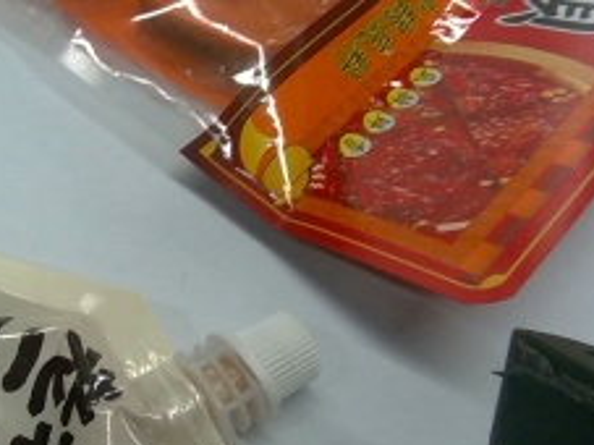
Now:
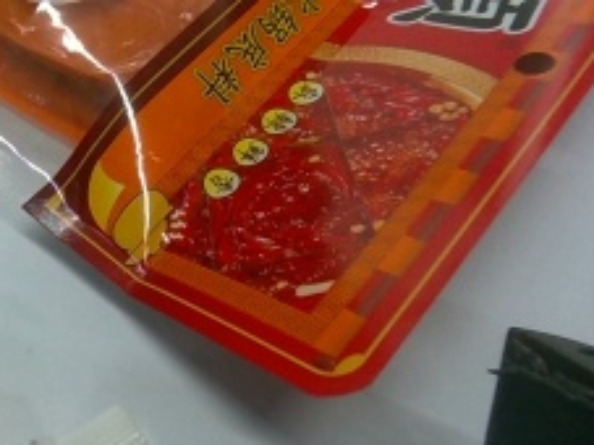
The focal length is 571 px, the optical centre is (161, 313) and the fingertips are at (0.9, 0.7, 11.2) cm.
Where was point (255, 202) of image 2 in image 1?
[388, 161]
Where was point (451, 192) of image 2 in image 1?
[569, 157]
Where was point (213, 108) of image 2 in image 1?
[346, 83]
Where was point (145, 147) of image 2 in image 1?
[290, 110]
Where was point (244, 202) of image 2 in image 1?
[378, 161]
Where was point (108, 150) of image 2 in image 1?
[258, 109]
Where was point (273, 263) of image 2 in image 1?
[412, 206]
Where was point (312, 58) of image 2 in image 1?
[429, 49]
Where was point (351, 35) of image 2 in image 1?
[464, 32]
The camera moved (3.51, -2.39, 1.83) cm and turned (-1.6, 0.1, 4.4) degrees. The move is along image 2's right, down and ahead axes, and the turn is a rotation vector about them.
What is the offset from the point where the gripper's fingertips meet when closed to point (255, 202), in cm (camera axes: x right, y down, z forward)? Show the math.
Match in image 1: (388, 161)
Lens distortion: small
With the camera's turn undone = (388, 161) rotated by (1.6, -0.1, -4.4) degrees = (376, 127)
Parallax in x = 376 - 255 = 121 px
Pixels from centre = 376 - 161 = 215 px
Depth = (focal length × move right - pixels from centre × move ahead) / parallax = (571 × 3.51 - 215 × 1.83) / 121 = (2004.21 - 393.45) / 121 = 1610.76 / 121 = 13.3 cm
Right of the camera = (x - centre x) × depth / focal length = (255 - 161) × 13.3 / 571 = 2.2 cm
Down from the camera = (y - centre y) × depth / focal length = (202 - 313) × 13.3 / 571 = -2.6 cm
From the fingertips = (right, down, depth) - fingertips = (2.2, -2.6, 13.3) - (0.9, 0.7, 11.2) = (1.3, -3.3, 2.1) cm
Between the fingers? no
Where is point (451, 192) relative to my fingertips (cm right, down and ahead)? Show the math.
Match in image 1: (569, 157)
Lens distortion: small
With the camera's turn undone = (569, 157) rotated by (1.6, -0.1, -4.4) degrees = (557, 109)
Parallax in x = 557 - 451 = 106 px
Pixels from centre = 557 - 161 = 396 px
Depth = (focal length × move right - pixels from centre × move ahead) / parallax = (571 × 3.51 - 396 × 1.83) / 106 = (2004.21 - 724.68) / 106 = 1279.53 / 106 = 12.1 cm
Right of the camera = (x - centre x) × depth / focal length = (451 - 161) × 12.1 / 571 = 6.1 cm
Down from the camera = (y - centre y) × depth / focal length = (192 - 313) × 12.1 / 571 = -2.6 cm
From the fingertips = (right, down, depth) - fingertips = (6.1, -2.6, 12.1) - (0.9, 0.7, 11.2) = (5.2, -3.3, 0.9) cm
Between the fingers? no
